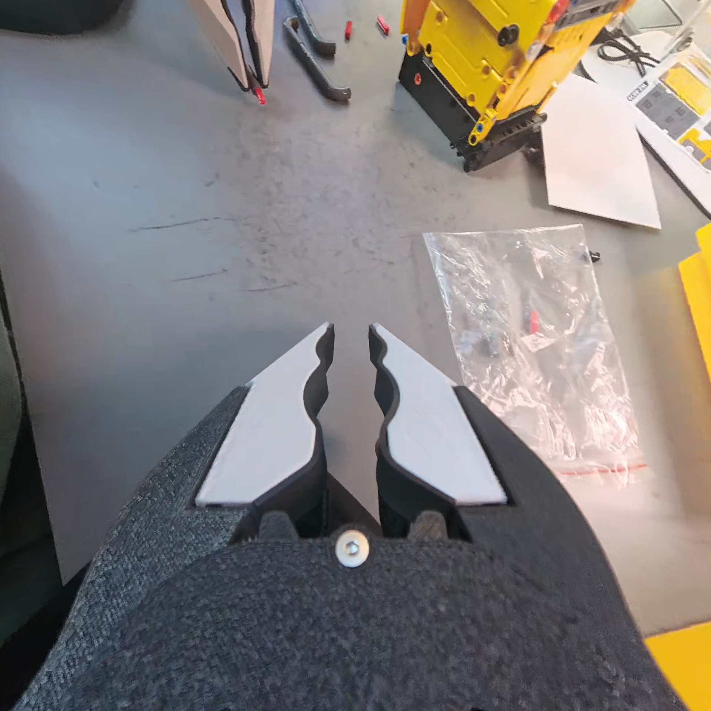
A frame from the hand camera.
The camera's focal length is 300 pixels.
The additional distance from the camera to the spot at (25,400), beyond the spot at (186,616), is 9.9 cm.
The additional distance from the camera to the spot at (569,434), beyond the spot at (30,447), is 4.7 cm.
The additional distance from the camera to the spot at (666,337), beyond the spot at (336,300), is 3.6 cm.
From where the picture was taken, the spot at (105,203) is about 17.6 cm away.
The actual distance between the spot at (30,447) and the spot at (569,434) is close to 28.9 cm.
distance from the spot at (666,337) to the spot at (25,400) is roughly 39.8 cm
